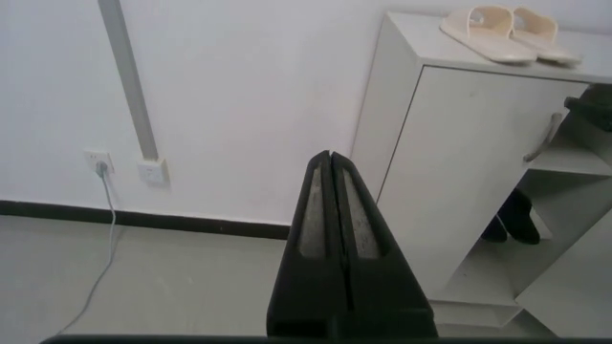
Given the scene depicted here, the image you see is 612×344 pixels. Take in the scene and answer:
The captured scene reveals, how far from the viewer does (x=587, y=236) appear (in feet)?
1.57

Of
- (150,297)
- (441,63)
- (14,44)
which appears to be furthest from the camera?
(150,297)

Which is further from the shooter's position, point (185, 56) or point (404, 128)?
point (185, 56)

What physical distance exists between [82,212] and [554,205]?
0.99 m

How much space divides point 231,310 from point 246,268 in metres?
0.10

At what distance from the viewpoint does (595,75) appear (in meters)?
0.33

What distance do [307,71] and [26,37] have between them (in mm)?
461

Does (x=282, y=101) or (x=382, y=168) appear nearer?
(x=382, y=168)

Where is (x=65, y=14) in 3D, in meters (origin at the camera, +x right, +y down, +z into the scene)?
(-0.374, -0.249, 0.481)

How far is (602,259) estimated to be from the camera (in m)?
0.47

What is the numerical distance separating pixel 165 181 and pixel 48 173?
256 mm

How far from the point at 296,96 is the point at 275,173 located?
0.18 m

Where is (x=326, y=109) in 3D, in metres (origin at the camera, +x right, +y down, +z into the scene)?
(0.039, -0.120, 0.574)

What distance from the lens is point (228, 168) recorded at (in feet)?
2.15

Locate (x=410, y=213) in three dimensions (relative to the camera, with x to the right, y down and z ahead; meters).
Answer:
(0.154, 0.057, 0.455)

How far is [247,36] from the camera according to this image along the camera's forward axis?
501 millimetres

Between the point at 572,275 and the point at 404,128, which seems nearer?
the point at 404,128

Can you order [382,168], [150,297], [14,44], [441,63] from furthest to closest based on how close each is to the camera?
[150,297] → [14,44] → [382,168] → [441,63]

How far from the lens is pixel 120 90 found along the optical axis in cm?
55.4

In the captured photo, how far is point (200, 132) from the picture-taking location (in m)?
0.60

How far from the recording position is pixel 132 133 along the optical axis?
23.83 inches

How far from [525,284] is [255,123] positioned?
1.984ft

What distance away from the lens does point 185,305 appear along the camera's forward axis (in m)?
0.65
